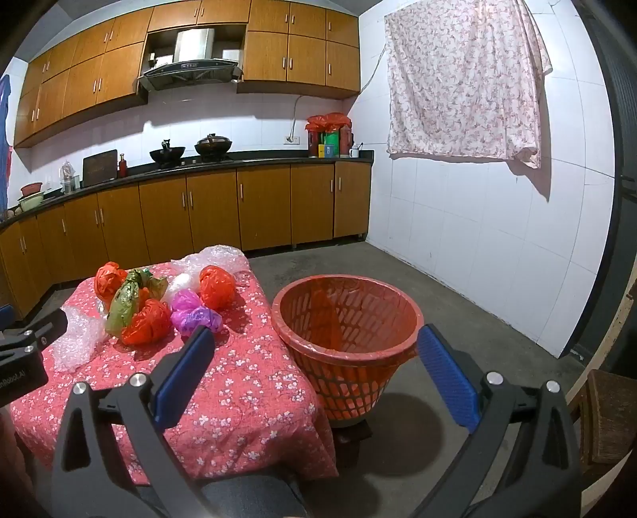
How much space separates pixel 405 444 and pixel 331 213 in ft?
5.664

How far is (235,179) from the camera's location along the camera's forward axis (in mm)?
1593

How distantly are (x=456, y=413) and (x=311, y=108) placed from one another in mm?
2513

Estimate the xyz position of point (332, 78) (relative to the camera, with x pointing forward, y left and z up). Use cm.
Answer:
(168.4, -11.1, 155.9)

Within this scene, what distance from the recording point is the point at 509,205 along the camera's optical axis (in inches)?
36.17

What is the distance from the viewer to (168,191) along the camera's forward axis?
4.659 feet

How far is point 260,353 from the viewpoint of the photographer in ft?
1.063

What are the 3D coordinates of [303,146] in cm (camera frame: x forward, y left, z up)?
(218.2, 14.9, 109.3)

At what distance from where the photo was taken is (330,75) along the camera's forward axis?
166.5cm

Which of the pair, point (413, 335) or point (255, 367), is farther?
point (413, 335)

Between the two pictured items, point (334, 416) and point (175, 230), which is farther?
point (175, 230)

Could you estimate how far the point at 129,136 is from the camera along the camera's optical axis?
4.776 feet

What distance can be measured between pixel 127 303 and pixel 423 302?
134.8cm

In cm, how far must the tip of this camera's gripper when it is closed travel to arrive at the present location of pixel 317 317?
42.4

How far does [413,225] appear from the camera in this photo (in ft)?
5.307

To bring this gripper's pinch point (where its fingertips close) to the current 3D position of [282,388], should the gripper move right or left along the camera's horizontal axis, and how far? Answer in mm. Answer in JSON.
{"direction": "left", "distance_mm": 47}

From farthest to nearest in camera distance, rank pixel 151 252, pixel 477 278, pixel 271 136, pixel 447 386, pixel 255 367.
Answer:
1. pixel 271 136
2. pixel 151 252
3. pixel 477 278
4. pixel 255 367
5. pixel 447 386

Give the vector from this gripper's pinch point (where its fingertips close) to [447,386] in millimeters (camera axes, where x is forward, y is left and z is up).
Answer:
(-51, -50, -14)

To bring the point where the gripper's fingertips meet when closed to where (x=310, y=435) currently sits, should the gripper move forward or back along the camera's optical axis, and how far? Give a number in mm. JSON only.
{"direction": "forward", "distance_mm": 107}

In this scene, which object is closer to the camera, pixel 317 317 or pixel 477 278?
pixel 317 317

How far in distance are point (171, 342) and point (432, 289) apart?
1.437m

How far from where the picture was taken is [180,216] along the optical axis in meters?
1.524

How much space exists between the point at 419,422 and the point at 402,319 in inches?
18.20

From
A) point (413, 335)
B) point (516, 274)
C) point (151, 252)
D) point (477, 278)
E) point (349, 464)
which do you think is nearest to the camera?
point (413, 335)

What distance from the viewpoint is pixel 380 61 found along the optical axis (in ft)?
4.842

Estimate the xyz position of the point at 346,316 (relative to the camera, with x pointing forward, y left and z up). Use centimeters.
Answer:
(54.3, -6.2, -12.8)

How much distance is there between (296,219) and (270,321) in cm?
155.5
